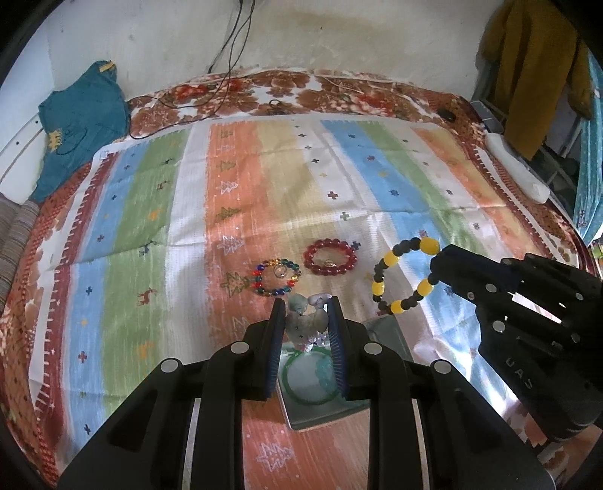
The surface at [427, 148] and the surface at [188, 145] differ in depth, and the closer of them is the surface at [188, 145].
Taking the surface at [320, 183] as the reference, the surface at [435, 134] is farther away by 25 centimetres.
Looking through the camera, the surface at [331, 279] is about 33 centimetres away.
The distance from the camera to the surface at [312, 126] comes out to 58 centimetres.
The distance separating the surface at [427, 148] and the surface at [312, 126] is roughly 37 centimetres.
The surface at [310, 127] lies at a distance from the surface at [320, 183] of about 25 centimetres.
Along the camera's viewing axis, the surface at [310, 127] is 57 centimetres out.
